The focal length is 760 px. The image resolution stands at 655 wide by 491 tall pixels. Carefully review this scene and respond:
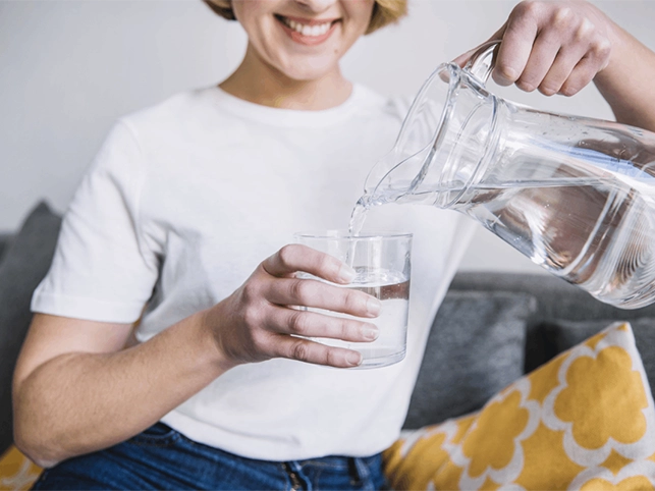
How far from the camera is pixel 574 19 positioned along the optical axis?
72 cm

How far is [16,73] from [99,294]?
45.7 inches

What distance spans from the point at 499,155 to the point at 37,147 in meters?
1.45

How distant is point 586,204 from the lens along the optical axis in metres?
0.65

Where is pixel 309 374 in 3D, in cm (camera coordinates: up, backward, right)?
(-15, -91, -2)

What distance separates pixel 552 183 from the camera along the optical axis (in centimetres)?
65

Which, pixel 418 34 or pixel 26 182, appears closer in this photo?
pixel 418 34

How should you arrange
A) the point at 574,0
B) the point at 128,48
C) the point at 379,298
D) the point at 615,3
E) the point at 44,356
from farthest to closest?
the point at 128,48, the point at 615,3, the point at 44,356, the point at 574,0, the point at 379,298

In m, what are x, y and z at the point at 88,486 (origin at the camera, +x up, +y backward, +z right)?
(-0.28, -0.90, -0.28)

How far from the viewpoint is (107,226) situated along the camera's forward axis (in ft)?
2.96

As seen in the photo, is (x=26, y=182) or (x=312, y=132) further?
(x=26, y=182)

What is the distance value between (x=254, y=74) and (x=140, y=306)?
0.32 metres

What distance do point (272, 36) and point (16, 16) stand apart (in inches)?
46.6

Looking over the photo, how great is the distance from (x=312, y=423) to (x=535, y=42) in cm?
50

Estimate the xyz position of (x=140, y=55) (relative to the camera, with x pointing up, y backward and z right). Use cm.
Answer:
(40, -163, -40)

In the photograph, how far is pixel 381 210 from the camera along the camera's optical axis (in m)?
0.92

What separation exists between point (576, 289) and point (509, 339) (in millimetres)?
175

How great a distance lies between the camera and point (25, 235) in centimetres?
150

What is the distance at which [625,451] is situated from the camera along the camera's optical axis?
827mm

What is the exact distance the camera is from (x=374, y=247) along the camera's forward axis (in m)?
0.63

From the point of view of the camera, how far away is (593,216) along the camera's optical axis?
656 millimetres

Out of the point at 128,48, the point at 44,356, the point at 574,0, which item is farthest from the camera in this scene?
the point at 128,48

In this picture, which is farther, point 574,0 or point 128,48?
point 128,48
